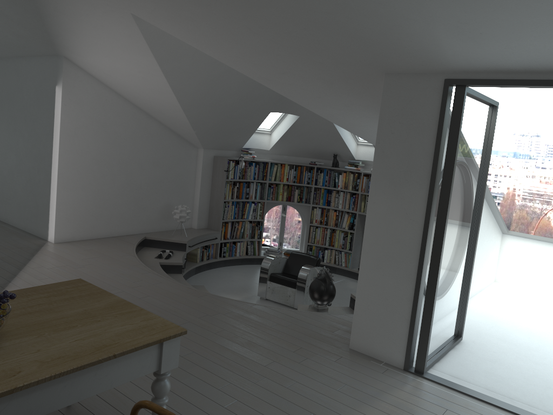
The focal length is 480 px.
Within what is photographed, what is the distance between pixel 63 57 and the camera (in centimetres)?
652

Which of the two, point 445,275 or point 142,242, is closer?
point 142,242

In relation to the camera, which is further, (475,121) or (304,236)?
(475,121)

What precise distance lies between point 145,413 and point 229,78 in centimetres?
459

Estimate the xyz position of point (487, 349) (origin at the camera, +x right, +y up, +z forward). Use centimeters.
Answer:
(205, -152, 463)

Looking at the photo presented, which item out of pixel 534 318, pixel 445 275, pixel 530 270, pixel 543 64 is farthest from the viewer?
pixel 445 275

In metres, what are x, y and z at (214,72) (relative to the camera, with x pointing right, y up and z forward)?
(-0.81, 1.57, 6.25)

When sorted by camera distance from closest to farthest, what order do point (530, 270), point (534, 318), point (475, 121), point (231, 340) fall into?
1. point (231, 340)
2. point (534, 318)
3. point (530, 270)
4. point (475, 121)

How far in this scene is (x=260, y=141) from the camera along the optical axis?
928cm

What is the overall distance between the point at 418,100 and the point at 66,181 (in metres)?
5.12

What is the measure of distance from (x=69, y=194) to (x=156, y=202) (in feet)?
5.15

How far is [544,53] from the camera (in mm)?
3144

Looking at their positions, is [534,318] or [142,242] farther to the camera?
[142,242]

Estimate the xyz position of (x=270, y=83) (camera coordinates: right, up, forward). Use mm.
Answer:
(-60, 1155, 5045)

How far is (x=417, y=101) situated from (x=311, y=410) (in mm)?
2487

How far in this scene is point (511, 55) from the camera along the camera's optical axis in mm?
3279

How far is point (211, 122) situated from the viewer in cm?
770

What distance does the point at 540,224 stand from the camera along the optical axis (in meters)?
18.8

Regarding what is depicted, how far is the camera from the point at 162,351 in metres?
2.36

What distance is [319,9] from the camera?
3550 mm

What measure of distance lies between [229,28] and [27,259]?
3.91 metres

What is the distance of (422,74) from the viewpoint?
3857 millimetres

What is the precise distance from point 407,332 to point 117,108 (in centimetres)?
540
